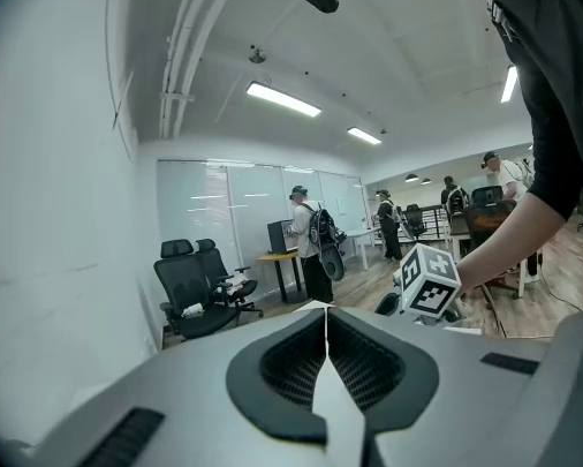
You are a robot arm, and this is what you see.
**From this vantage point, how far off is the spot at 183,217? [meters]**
2.365 m

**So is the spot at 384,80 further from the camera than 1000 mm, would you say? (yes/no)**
Yes

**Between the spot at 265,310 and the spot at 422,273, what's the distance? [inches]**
101.7 in

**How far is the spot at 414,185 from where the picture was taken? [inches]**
165.0 in

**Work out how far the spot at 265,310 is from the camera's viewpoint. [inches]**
97.1 in

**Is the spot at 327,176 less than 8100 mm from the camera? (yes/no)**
Yes

